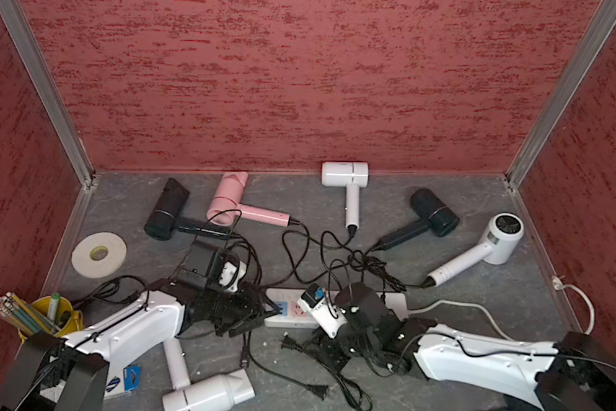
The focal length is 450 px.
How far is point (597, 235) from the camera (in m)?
0.955
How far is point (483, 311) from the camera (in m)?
0.950
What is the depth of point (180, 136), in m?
1.169
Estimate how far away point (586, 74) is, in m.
0.992
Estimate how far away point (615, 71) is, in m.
0.908
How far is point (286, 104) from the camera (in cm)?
108.2
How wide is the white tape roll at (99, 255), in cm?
12.2
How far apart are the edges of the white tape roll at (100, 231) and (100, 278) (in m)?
0.123
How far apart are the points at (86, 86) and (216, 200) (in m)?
0.404
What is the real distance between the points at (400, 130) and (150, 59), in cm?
62.9
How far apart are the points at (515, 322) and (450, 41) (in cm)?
61.7
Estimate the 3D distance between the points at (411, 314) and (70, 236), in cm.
85.2
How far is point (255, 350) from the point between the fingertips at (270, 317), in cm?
9.6
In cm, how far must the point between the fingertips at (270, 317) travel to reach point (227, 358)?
12.8
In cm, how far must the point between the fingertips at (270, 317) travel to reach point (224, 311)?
13.6
